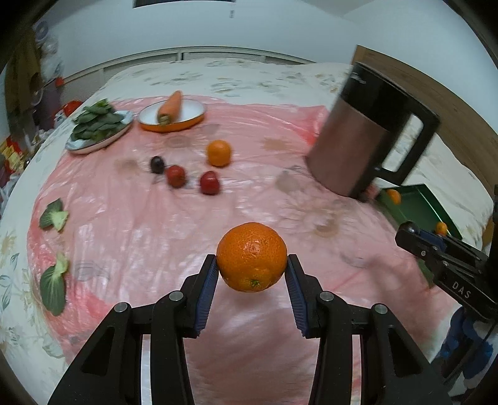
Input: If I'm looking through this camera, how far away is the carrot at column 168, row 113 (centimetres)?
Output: around 33.4 centimetres
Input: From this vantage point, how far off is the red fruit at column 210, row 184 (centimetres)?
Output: around 25.3 centimetres
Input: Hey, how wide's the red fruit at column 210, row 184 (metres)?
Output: around 0.027 metres
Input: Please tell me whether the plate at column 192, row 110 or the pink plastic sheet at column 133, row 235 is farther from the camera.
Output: the plate
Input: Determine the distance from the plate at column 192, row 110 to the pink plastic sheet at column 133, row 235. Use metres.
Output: around 0.351 metres
